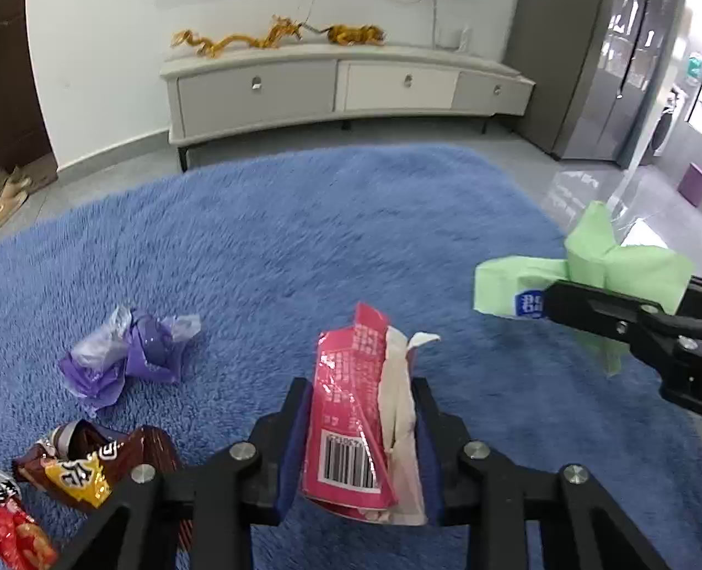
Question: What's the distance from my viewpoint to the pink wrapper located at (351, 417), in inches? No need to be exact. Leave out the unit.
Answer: 4

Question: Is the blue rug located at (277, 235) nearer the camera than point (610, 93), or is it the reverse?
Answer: blue rug located at (277, 235)

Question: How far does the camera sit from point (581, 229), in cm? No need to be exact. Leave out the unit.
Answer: 12

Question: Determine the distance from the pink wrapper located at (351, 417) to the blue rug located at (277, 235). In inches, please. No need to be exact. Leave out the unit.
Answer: 5

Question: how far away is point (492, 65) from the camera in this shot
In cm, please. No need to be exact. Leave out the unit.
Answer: 142

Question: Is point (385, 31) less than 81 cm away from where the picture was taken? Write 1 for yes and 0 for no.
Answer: 0

